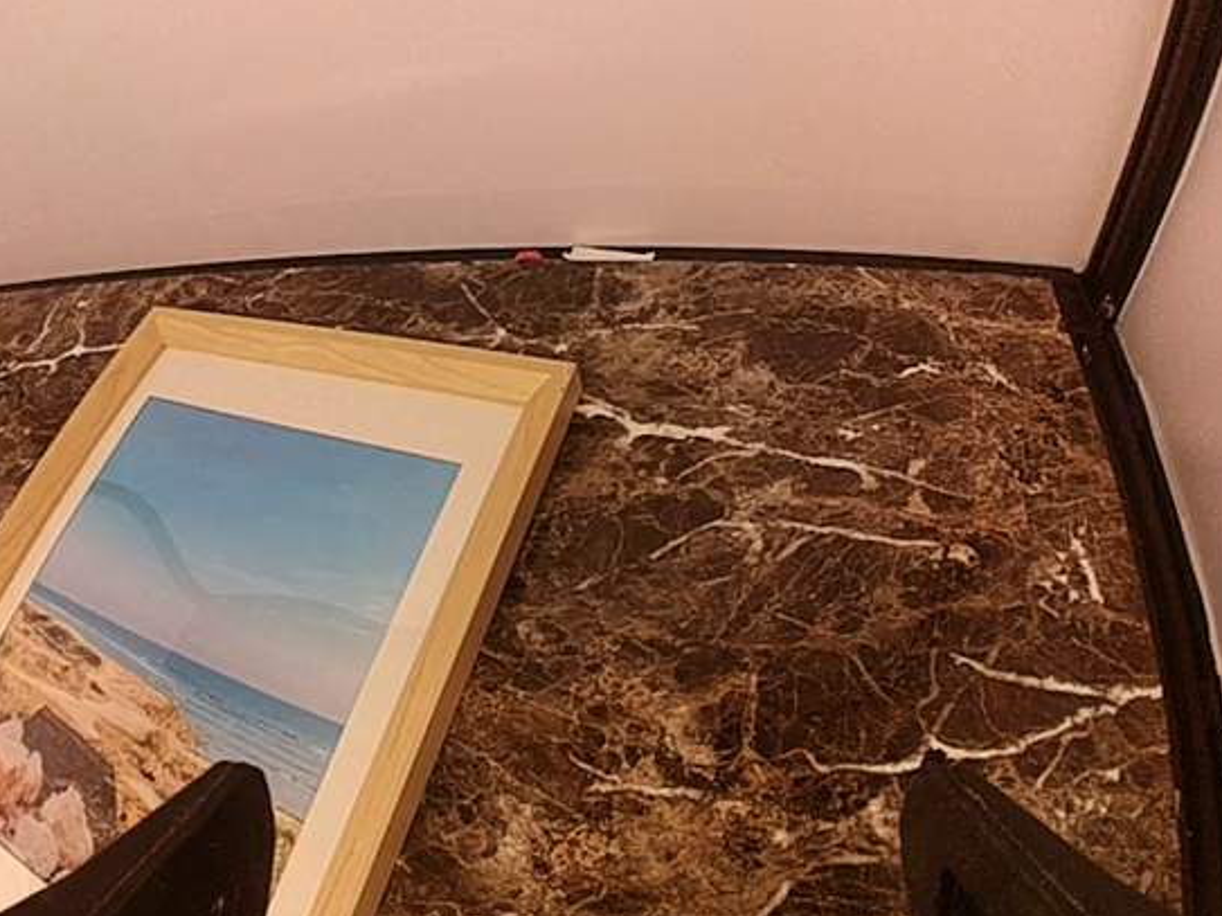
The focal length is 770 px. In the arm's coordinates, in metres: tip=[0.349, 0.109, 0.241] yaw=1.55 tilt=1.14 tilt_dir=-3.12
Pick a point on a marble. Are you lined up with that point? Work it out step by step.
Marble: at (827, 552)
Where the gripper would land if lowered vertically: (644, 911)
Gap right in the picture ≈ 0.096 m
Gap up in the picture ≈ 0.165 m
Picture right, in the arm's axes = (cos(yaw), sin(yaw)) = (cos(1.55), sin(1.55)) = (0.021, 1.000)
Picture up, in the arm's axes = (-sin(yaw), cos(yaw)) = (-1.000, 0.021)
Move = gap right · picture right + gap up · picture up = 0.096 · (0.021, 1.000) + 0.165 · (-1.000, 0.021) = (-0.163, 0.099) m
Target = tip + move = (0.349, 0.109) + (-0.163, 0.099) = (0.186, 0.208) m
Length of the move = √((-0.163)² + 0.099²) = 0.191 m
Lined up (within 0.02 m)? 0.191 ≥ 0.02, so no
